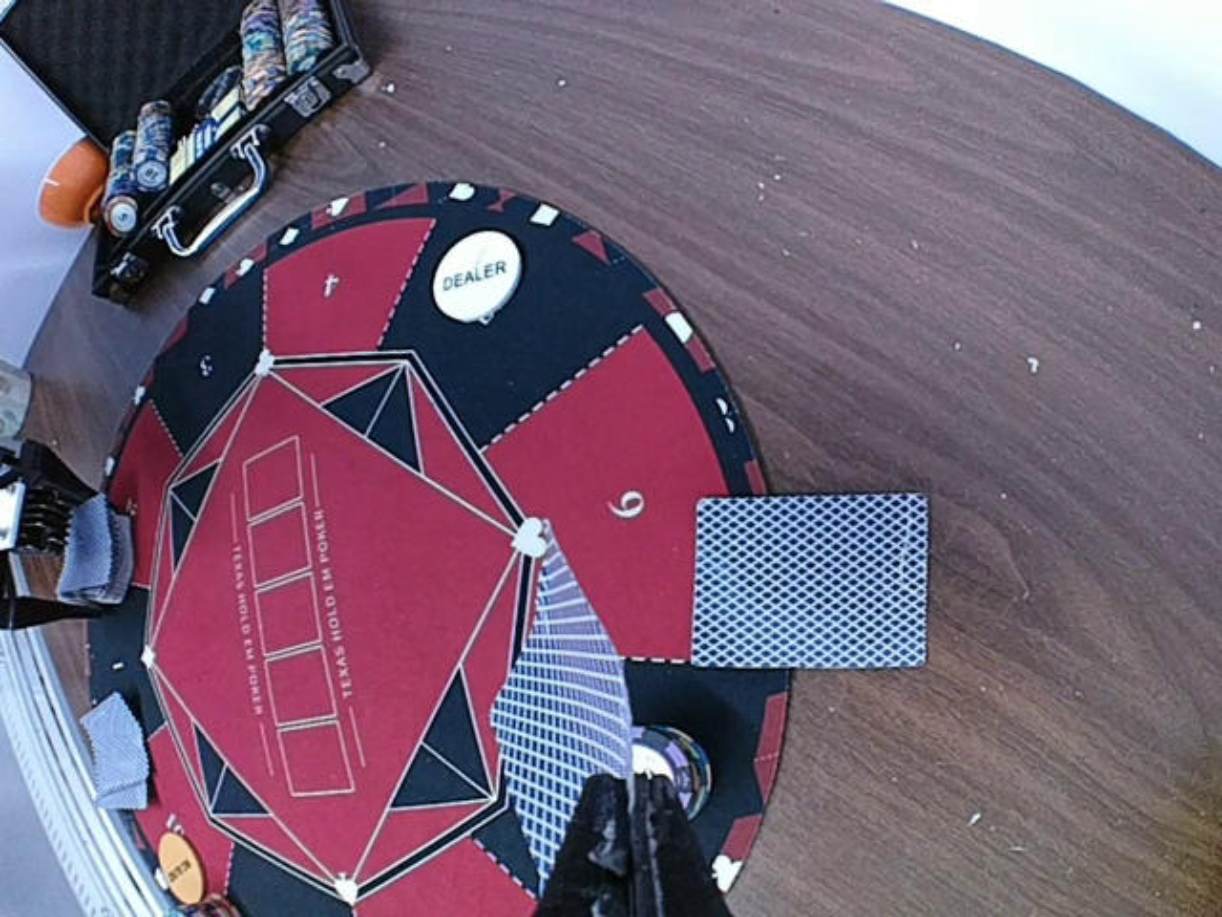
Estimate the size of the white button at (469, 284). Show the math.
Actual size ≈ 4.7 cm
Opposite edges: (443, 311), (512, 242)
Size in the image = sqrt((512 - 443)^2 + (311 - 242)^2) = 98 px
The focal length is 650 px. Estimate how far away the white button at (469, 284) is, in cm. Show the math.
Distance = focal length * actual size / size in the image = 650 * 4.7 / 98 = 31.2 cm
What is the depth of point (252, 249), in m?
0.373
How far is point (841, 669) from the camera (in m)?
0.215
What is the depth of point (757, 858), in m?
0.206
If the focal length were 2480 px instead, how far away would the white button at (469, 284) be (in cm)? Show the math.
Distance = focal length * actual size / size in the image = 2480 * 4.7 / 98 = 118.9 cm
